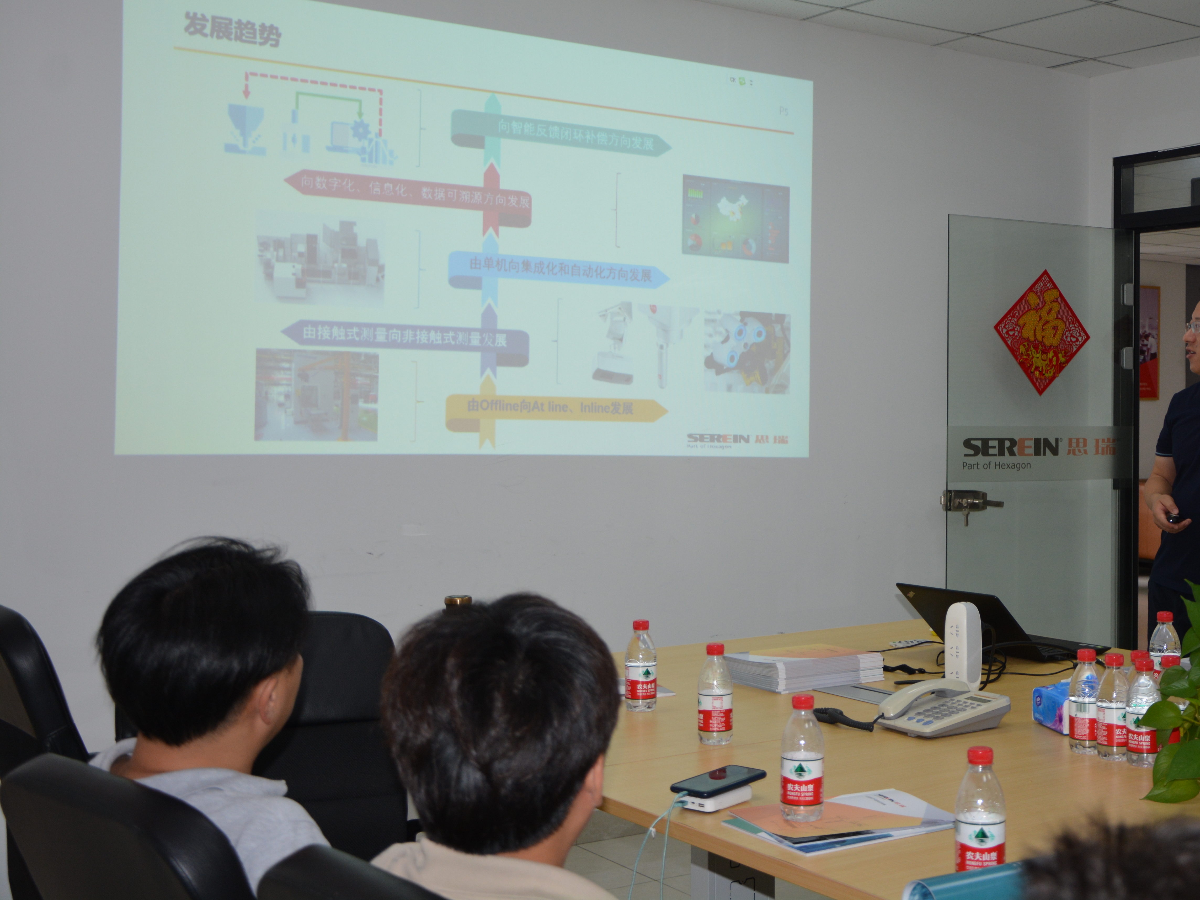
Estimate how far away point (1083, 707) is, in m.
2.807
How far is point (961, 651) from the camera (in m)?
3.329
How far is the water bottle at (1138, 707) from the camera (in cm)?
273.7
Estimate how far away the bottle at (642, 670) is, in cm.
321.7
